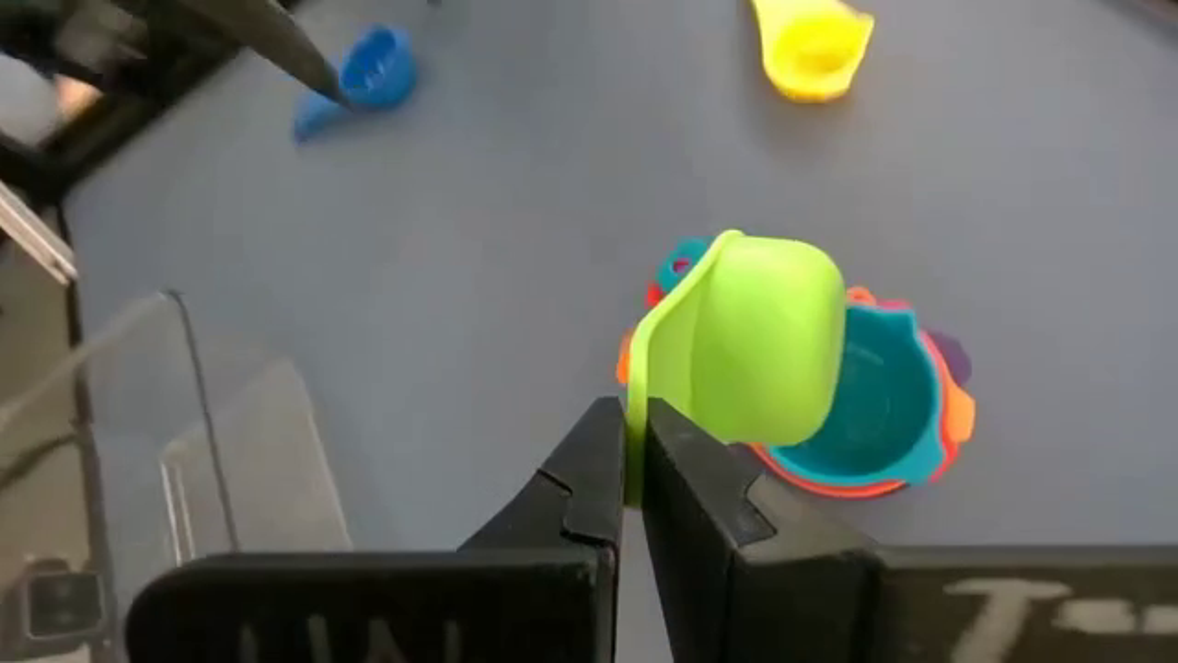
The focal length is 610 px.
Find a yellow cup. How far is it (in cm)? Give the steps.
Location: (816, 34)
Opposite edges: (762, 51), (864, 51)
Span in the image = 864 − 762 = 102 px
Real span ≈ 5.4 cm
Depth = focal length × real span / span in the image = 610 × 5.4 / 102 = 32.3 cm
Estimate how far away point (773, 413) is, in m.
0.142
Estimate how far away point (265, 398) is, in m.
0.427
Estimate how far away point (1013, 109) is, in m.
0.306
